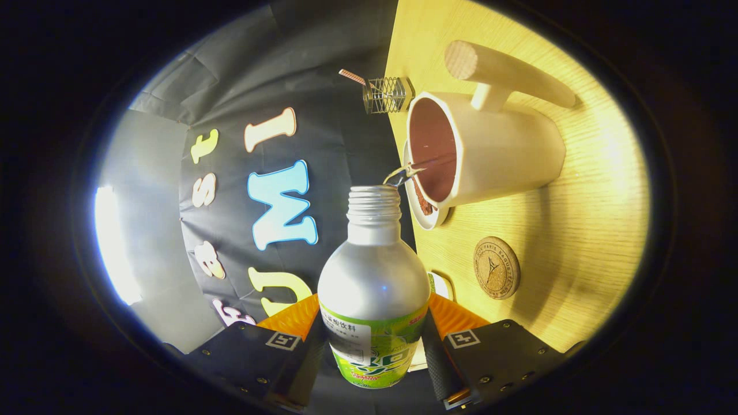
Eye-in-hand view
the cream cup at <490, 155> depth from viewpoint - 6.7 centimetres.
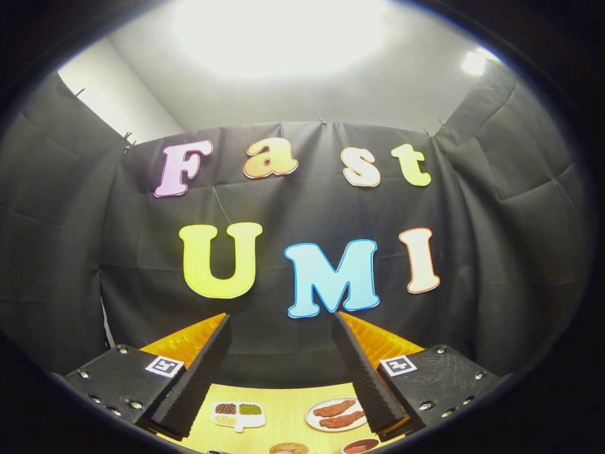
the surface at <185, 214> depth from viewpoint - 69.2 centimetres.
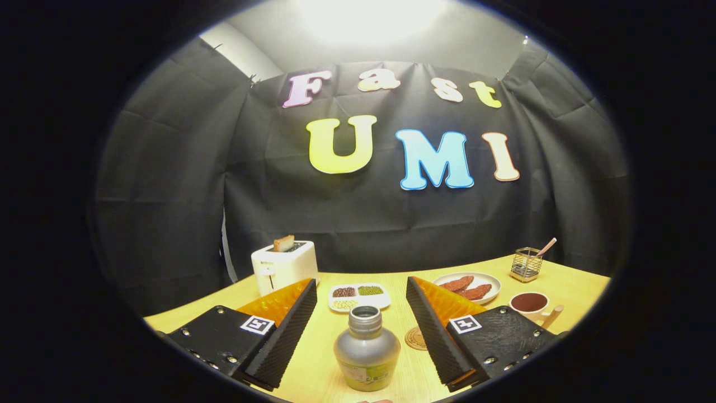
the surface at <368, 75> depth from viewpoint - 74.3 centimetres.
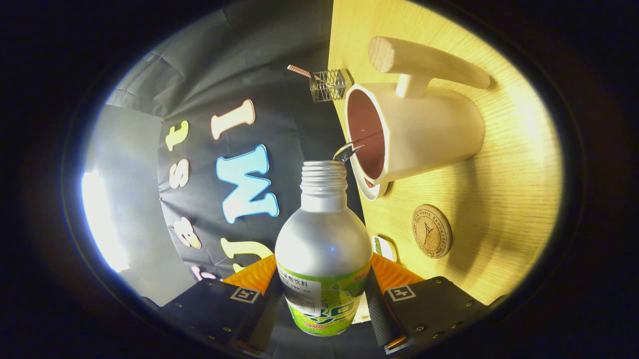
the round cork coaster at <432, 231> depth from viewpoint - 16.6 centimetres.
